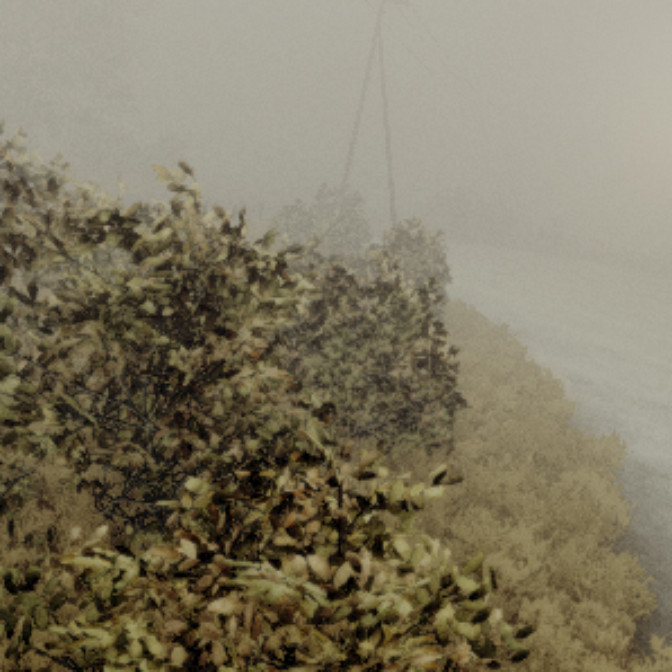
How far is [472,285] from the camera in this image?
32.9 metres

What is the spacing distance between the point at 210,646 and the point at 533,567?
197 inches

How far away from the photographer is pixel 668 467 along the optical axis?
12753mm

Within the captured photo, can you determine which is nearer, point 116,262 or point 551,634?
point 551,634

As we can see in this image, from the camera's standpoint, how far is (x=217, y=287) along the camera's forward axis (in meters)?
6.48

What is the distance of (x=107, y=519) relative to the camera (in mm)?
7344

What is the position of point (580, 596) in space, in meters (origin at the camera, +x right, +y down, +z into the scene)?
(2.68, 2.82, 7.52)

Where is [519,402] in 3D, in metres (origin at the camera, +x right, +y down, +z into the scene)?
(3.68, 1.32, 13.80)

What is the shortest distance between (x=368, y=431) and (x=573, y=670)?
15.0 ft

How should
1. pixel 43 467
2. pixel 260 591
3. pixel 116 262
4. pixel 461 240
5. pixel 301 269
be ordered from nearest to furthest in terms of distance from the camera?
pixel 260 591 → pixel 43 467 → pixel 116 262 → pixel 301 269 → pixel 461 240

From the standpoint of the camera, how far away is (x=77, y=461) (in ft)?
18.9

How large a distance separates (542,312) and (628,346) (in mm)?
4681

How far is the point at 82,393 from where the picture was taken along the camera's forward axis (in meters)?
6.24

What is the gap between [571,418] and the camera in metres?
14.7

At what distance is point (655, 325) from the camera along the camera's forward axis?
103ft

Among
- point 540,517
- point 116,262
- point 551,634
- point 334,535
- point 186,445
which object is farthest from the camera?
point 116,262

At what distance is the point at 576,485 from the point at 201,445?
6067mm

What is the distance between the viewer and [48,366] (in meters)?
5.86

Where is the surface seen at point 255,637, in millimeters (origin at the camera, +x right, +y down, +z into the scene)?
(-295, 1198, 2910)

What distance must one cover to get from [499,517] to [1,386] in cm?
615

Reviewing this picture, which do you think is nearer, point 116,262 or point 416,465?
point 416,465

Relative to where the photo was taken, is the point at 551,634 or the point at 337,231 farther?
the point at 337,231

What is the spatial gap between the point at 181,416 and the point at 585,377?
1519 cm
